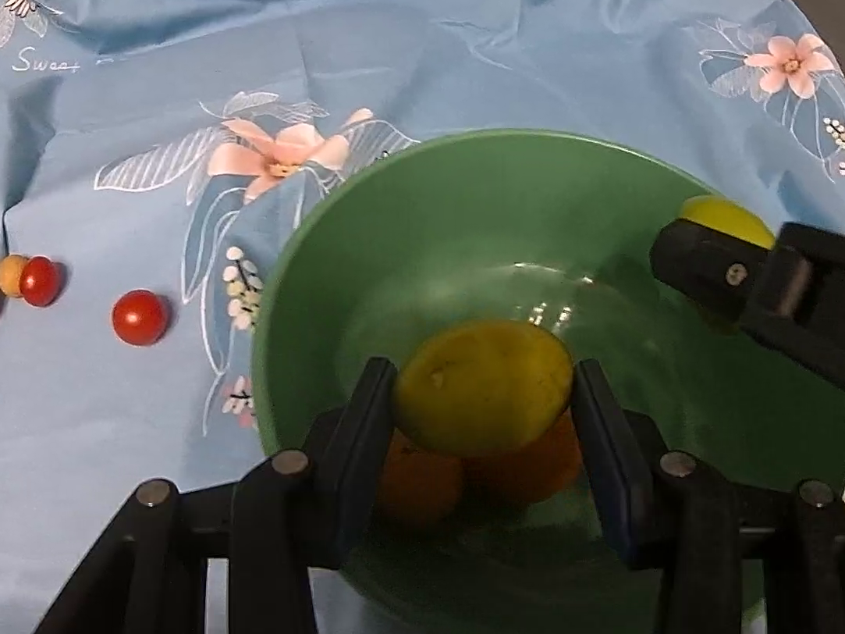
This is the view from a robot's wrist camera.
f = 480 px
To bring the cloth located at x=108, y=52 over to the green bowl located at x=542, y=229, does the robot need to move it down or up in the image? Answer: down
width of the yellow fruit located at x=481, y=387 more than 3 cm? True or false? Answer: True
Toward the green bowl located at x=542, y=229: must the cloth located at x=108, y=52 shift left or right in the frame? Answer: right
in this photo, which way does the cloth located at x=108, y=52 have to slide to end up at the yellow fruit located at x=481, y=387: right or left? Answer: right
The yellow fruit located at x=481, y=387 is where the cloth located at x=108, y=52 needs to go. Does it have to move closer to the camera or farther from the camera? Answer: closer
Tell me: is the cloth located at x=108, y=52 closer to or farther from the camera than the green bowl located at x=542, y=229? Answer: farther
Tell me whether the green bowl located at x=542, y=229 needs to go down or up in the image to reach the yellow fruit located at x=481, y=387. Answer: down
